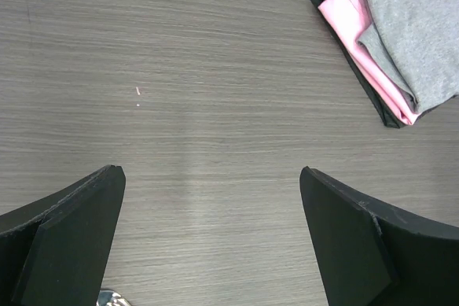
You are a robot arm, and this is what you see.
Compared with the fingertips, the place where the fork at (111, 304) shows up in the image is lower.
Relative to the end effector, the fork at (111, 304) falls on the left.
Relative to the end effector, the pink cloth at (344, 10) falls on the right.
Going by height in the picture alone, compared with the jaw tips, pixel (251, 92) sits higher.
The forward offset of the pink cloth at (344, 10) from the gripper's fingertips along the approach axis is 0.331 m.
